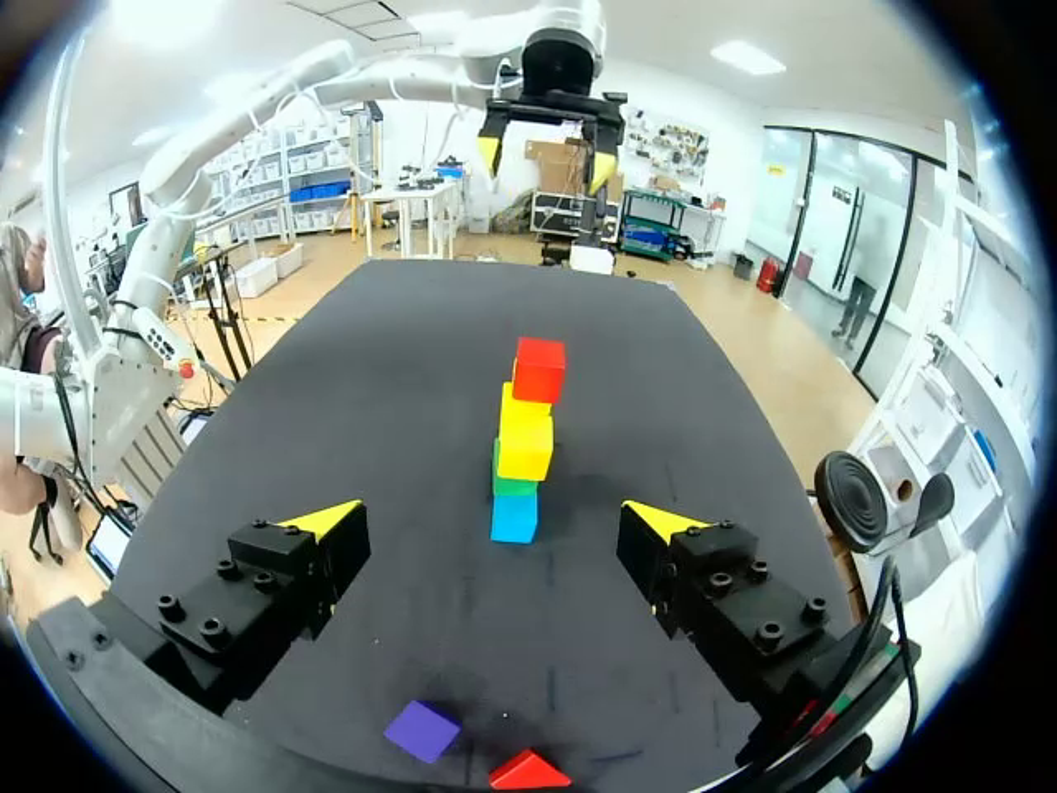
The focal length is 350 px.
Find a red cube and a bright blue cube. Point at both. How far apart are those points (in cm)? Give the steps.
Red cube: pixel (540, 359), depth ≈ 21.6 cm
Bright blue cube: pixel (516, 516), depth ≈ 22.5 cm
Gap in the image plane ≈ 10.6 cm
Depth gap = 22.5 − 21.6 = 0.9 cm
Distance = √(gap in the image plane² + depth gap²) = √(10.6² + 0.9²) = 10.6 cm
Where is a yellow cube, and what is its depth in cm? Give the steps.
Position in the image: (526, 436)
Edges: (524, 479), (527, 413)
Span in the image = √((527 − 524)² + (479 − 413)²) = 66 px
True span ≈ 4.1 cm
Depth = focal length × true span / span in the image = 350 × 4.1 / 66 = 21.7 cm
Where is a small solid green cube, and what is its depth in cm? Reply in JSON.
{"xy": [501, 486], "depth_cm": 22.9}
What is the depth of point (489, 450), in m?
0.31
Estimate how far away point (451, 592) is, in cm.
20.3
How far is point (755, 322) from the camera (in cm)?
253.5
